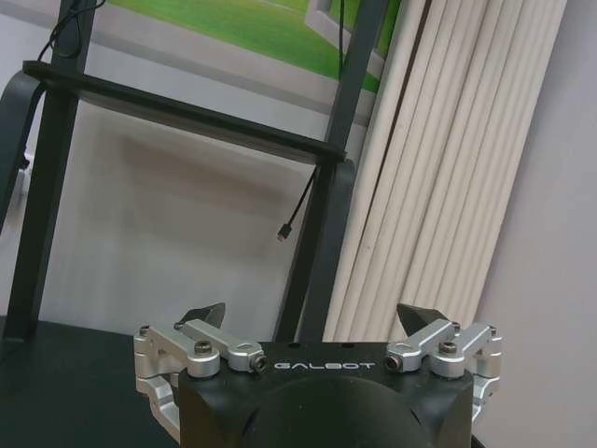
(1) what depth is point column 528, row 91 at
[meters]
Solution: 0.809 meters
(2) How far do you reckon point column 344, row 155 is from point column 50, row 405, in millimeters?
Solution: 606 millimeters
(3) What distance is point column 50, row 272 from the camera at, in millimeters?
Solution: 806 millimeters
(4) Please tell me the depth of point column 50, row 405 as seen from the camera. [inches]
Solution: 22.4 inches
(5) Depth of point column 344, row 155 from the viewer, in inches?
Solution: 22.7 inches
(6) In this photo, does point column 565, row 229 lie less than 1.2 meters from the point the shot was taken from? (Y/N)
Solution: Y
